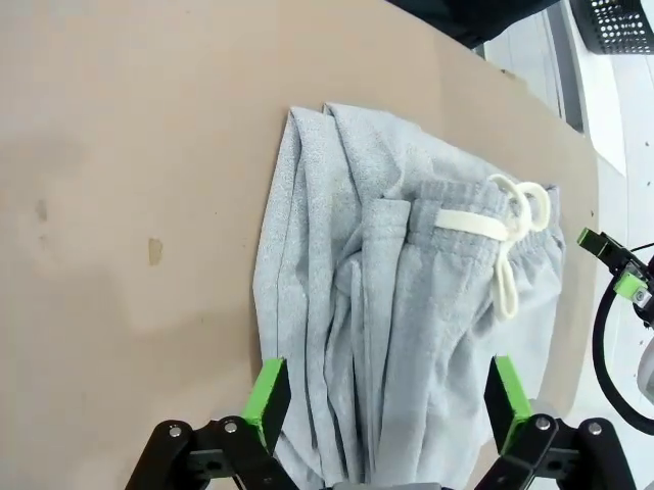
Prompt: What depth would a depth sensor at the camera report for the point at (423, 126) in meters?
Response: 0.262 meters, roughly.

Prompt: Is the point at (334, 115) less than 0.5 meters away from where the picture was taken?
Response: Yes

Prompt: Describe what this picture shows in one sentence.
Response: A gripper with black and green fingers is positioned over a grey drawstring garment lying crumpled on a tan surface.

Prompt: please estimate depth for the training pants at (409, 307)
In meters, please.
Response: The camera is 0.184 meters from the training pants at (409, 307).

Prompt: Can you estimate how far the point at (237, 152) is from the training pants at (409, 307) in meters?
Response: They're about 0.118 meters apart.

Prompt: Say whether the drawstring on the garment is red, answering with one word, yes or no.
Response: No

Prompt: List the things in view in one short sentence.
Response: There is a grey garment with a white drawstring, a tan surface, black and green gripper fingers, a dark perforated basket, a black cable and some dark material at the top.

